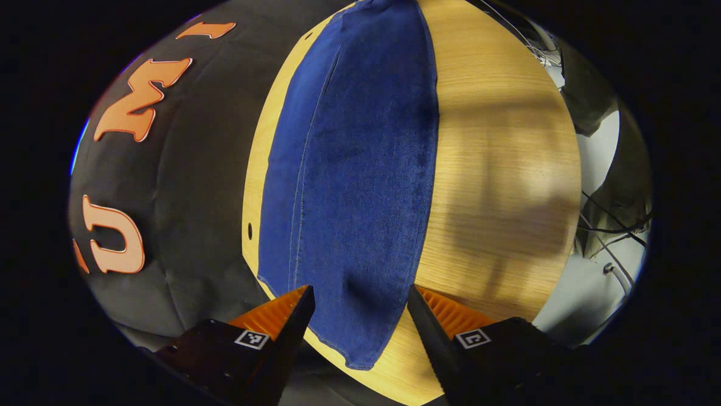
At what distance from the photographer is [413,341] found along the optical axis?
0.133 metres

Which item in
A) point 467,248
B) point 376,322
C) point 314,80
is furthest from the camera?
point 314,80

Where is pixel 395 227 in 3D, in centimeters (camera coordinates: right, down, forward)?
(3.1, 2.4, 16.6)

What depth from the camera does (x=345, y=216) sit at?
213 millimetres

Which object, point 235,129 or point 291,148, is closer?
point 291,148

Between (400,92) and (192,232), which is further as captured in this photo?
(192,232)

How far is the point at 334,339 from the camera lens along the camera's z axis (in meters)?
0.203

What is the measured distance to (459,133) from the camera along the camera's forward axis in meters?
0.129

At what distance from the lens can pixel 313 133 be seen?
28.6cm

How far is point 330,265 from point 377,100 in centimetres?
22.8

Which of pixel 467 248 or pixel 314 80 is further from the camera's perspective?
pixel 314 80

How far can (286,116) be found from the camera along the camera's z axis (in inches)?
15.73

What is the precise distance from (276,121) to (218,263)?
0.641 metres

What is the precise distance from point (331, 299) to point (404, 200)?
0.171 meters

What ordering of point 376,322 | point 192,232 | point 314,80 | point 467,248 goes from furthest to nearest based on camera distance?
point 192,232, point 314,80, point 376,322, point 467,248

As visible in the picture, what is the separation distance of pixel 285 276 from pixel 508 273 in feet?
1.166

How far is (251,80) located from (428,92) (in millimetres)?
815

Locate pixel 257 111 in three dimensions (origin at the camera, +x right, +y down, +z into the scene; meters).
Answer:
(-0.424, -0.435, 0.645)

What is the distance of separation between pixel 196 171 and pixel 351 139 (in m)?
0.628

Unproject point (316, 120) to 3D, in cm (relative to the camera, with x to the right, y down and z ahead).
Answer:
(-7.1, -15.3, 28.5)

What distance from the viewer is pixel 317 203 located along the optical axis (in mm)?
261

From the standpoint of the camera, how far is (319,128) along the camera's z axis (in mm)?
274

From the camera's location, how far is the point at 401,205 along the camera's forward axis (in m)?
0.164
